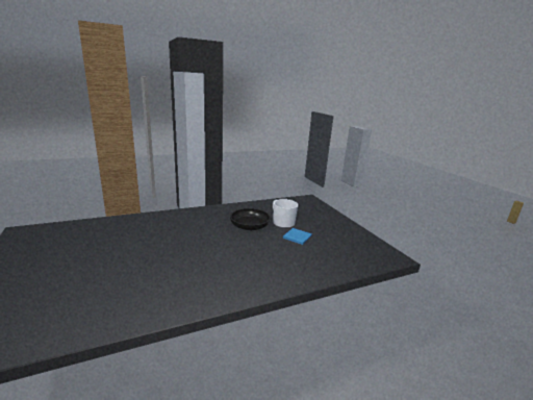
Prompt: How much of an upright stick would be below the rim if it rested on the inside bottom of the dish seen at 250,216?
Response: Approx. 2.4 centimeters

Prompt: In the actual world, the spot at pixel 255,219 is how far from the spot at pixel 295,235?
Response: Approx. 17.3 centimeters

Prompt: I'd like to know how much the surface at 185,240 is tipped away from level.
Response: Approx. 0°

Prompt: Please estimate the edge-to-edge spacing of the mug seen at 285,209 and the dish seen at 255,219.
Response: Approx. 1.3 centimeters

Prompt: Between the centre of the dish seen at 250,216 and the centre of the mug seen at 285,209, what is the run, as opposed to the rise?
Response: Approx. 12.1 centimeters

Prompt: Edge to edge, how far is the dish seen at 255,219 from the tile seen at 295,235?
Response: Approx. 7.3 centimeters

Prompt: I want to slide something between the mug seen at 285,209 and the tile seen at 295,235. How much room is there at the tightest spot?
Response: Approx. 2.5 centimeters

